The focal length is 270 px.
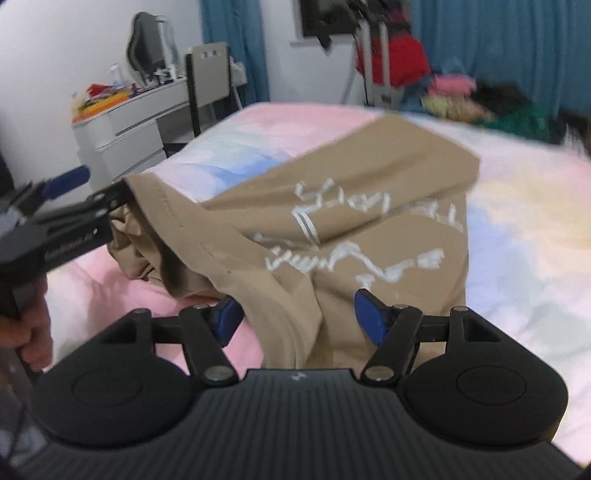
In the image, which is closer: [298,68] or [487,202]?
[487,202]

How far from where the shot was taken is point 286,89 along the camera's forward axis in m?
1.803

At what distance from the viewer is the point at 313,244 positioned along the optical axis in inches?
11.25

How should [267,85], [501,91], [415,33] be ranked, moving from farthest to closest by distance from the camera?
[267,85] → [415,33] → [501,91]

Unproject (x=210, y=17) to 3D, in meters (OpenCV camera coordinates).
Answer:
(-0.678, -1.594, 1.529)

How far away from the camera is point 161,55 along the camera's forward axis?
1.391 meters

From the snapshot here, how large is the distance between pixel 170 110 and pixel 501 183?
1460 millimetres

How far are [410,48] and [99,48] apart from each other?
168.7 cm

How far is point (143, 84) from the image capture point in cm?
133.8

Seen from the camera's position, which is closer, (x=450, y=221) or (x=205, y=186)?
(x=450, y=221)

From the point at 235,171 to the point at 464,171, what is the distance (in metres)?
0.385

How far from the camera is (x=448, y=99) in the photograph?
1.098 m

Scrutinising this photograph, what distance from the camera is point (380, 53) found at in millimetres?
1099

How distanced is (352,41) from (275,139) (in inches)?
53.18

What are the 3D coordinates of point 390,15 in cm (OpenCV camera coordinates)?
(44.2, -105.5, 99.9)

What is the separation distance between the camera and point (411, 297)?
208 mm

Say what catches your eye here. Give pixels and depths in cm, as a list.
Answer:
- shirt (355,229): 29.4 cm

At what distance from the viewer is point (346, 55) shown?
1483 millimetres
